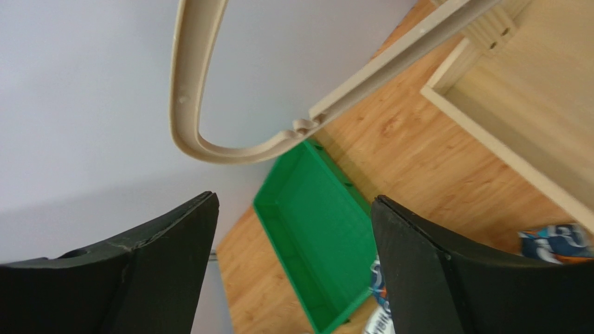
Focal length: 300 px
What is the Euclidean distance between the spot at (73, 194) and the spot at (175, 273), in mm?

Around 676 millimeters.

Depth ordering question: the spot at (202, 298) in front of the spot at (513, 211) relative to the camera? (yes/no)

No.

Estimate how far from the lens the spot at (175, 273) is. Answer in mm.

Around 102 millimeters.

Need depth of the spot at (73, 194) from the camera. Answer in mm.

Around 627 millimeters.

